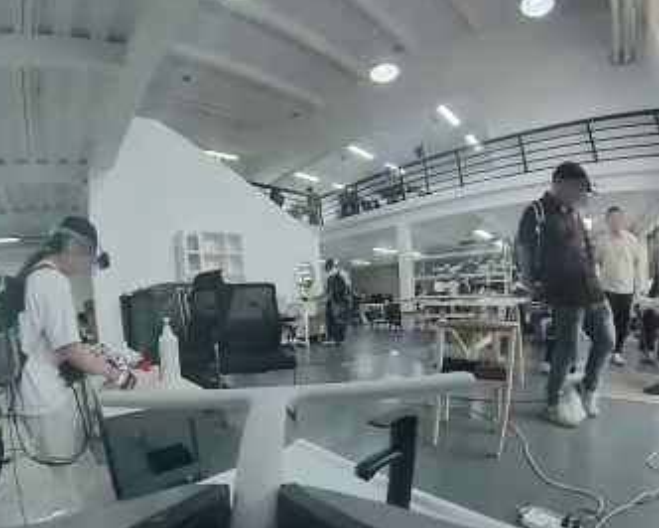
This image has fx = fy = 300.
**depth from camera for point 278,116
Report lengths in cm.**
745.2 cm or so.

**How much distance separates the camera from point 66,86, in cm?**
Around 168.9 cm.

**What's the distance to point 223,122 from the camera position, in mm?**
It's about 7184 mm away.

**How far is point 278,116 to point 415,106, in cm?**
Just about 331.4 cm.

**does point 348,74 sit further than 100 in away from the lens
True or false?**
True

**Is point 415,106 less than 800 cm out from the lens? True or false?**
True

